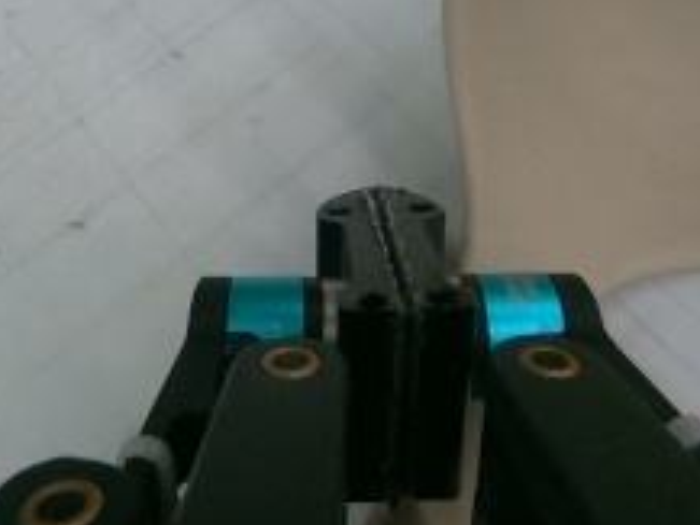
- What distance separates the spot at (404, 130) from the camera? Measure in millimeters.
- I'd say 128 mm.
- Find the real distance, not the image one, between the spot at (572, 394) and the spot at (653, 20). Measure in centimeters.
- 6.2 cm or so.
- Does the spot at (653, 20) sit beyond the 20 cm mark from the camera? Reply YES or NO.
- NO
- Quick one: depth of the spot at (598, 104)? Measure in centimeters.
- Looks like 9.8 cm.
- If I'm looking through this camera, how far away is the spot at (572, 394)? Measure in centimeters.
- Roughly 6.3 cm from the viewpoint.
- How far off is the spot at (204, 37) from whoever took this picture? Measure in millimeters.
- Roughly 141 mm from the viewpoint.
